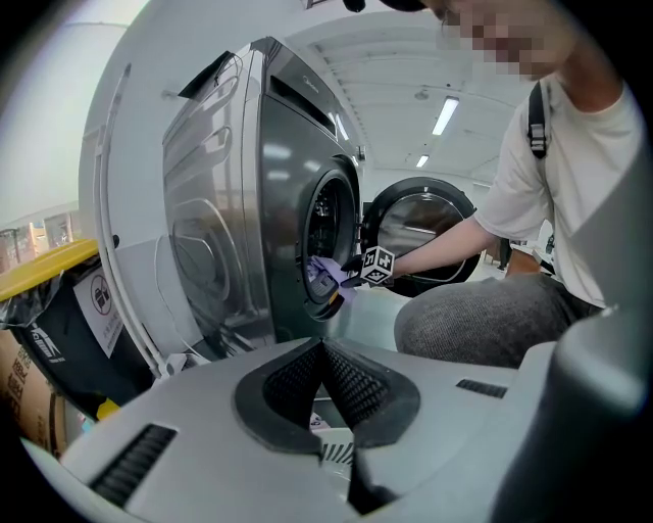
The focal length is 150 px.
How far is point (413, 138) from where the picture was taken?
111.61 inches

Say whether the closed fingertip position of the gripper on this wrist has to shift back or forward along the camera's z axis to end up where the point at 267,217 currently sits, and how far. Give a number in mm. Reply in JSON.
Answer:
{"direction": "forward", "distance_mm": 76}

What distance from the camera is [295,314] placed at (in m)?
0.29

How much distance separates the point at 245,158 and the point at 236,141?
0.110 feet

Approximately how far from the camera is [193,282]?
35.3 cm

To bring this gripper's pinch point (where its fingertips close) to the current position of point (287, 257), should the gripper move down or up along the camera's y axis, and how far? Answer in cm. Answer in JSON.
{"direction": "up", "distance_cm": 6.0}

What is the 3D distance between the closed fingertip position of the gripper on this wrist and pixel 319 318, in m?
0.31

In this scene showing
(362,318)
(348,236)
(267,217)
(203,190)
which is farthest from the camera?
(362,318)

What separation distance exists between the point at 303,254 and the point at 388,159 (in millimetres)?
5841

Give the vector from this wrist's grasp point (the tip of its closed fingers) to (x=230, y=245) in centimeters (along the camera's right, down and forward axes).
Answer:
(-15.0, -7.9, 10.4)

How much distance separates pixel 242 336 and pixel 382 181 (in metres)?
5.79

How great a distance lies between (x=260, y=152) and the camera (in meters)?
0.15

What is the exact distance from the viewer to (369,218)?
22.71 inches

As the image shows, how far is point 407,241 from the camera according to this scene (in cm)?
54.6

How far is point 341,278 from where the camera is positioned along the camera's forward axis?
55.1 centimetres

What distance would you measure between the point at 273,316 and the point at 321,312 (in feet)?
0.70

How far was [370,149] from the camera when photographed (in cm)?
395.3

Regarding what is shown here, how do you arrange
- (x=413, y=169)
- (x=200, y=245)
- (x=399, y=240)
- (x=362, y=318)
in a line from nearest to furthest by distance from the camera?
(x=200, y=245) → (x=399, y=240) → (x=362, y=318) → (x=413, y=169)

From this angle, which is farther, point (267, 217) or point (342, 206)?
point (342, 206)

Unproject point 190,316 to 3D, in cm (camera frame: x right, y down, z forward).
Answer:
(-51.8, 21.0, 47.3)

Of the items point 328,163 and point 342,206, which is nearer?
point 328,163

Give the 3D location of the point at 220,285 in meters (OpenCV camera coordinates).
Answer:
(-0.201, 0.046, 0.269)

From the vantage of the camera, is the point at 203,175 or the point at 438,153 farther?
the point at 438,153

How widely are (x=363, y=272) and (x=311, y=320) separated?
0.667 ft

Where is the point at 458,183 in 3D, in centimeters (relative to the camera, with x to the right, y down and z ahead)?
(435.5, -254.8, 371.5)

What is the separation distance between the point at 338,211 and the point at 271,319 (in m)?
0.49

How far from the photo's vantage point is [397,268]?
1.492 ft
